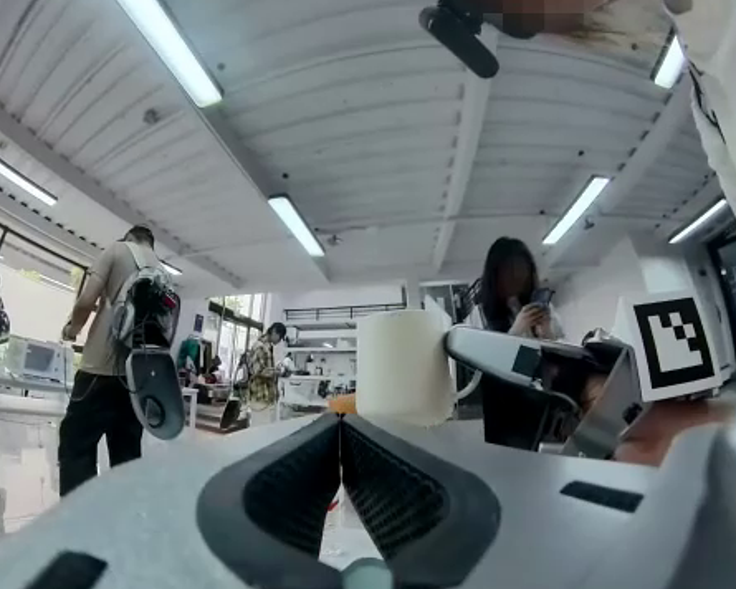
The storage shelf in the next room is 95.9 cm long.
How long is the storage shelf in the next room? 95.9 cm
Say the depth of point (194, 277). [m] 4.25 m
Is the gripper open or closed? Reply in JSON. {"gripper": "closed"}
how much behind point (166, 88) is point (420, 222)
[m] 1.81 m
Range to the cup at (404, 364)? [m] 0.19 m
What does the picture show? A wide-angle view from a gripper shows a pale mug ahead in a bright room with a corrugated white ceiling, strip lights and several people.
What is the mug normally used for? Holding drinks
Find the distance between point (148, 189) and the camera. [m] 2.11 m
